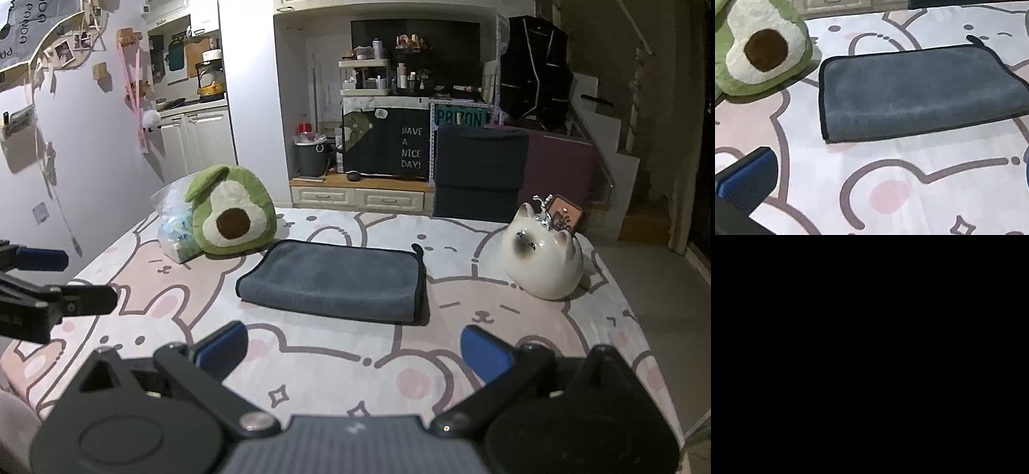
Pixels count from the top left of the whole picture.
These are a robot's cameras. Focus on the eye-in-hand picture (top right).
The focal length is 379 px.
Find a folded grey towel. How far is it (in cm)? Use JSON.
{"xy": [920, 92], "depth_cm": 55.0}
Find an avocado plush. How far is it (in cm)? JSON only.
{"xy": [749, 42], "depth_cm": 52.7}
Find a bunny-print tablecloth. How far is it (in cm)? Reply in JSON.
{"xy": [944, 179], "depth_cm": 43.3}
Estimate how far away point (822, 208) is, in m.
0.40
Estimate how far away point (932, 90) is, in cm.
55.3
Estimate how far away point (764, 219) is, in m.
0.38
